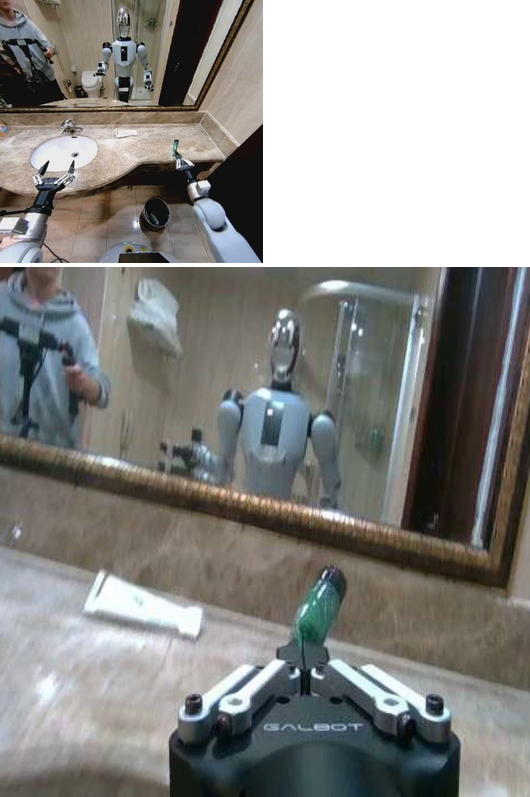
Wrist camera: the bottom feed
At what distance from the camera does pixel x=72, y=540 appear? -> 73.3 cm.
At what distance from the camera does pixel x=137, y=555 appear? -> 71.5 cm.
At what distance from the camera does pixel x=192, y=645 appear? -> 54.2 cm.
At what distance from the camera does pixel x=34, y=573 appear? -> 67.4 cm.
At what distance from the camera does pixel x=136, y=570 appear? -> 71.6 cm.
At what distance from the camera does pixel x=206, y=658 appear? -> 51.3 cm.
What is the depth value of pixel x=167, y=679? -> Around 44.7 cm.
